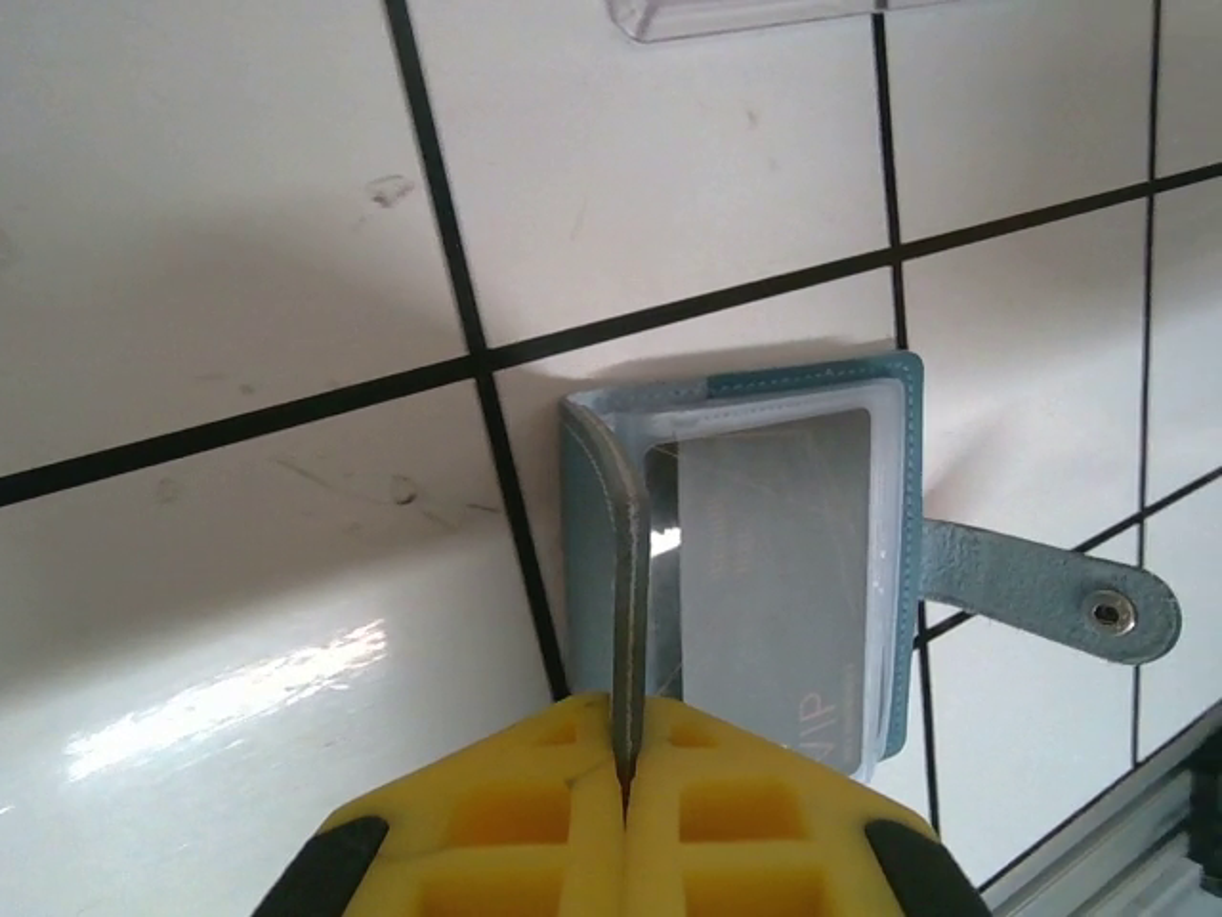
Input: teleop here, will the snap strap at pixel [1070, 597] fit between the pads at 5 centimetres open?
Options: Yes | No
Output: Yes
